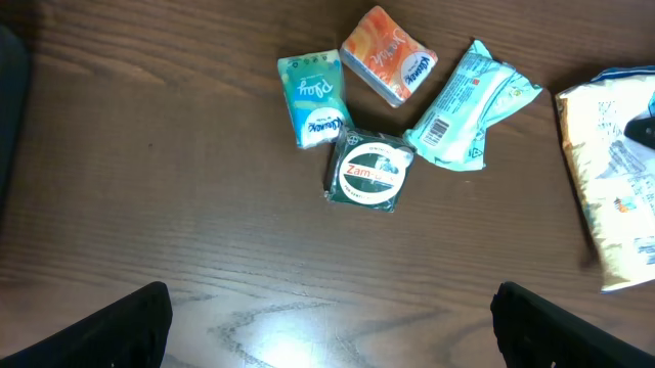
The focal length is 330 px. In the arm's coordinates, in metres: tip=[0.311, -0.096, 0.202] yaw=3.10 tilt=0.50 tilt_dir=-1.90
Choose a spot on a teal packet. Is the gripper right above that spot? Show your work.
Teal packet: at (487, 91)
Spot straight below the gripper: (293, 225)
Gap right in the picture ≈ 0.165 m
Gap up in the picture ≈ 0.121 m
Picture right, in the arm's axes = (cos(yaw), sin(yaw)) = (cos(3.10), sin(3.10)) = (-0.999, 0.042)
Picture up, in the arm's axes = (-sin(yaw), cos(yaw)) = (-0.042, -0.999)
Move = gap right × picture right + gap up × picture up = 0.165 × (-0.999, 0.042) + 0.121 × (-0.042, -0.999) = (-0.170, -0.114) m
Target = tip + move = (0.311, -0.096) + (-0.170, -0.114) = (0.141, -0.210) m
Distance to move = √((-0.170)² + (-0.114)²) = 0.205 m
Lined up (within 0.02 m)? 0.205 ≥ 0.02, so no
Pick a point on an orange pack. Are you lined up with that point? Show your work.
Orange pack: at (392, 61)
Spot straight below the gripper: (293, 225)
Gap right in the picture ≈ 0.081 m
Gap up in the picture ≈ 0.143 m
Picture right, in the arm's axes = (cos(yaw), sin(yaw)) = (cos(3.10), sin(3.10)) = (-0.999, 0.042)
Picture up, in the arm's axes = (-sin(yaw), cos(yaw)) = (-0.042, -0.999)
Move = gap right × picture right + gap up × picture up = 0.081 × (-0.999, 0.042) + 0.143 × (-0.042, -0.999) = (-0.087, -0.139) m
Target = tip + move = (0.311, -0.096) + (-0.087, -0.139) = (0.224, -0.235) m
Distance to move = √((-0.087)² + (-0.139)²) = 0.164 m
Lined up (within 0.02 m)? 0.164 ≥ 0.02, so no
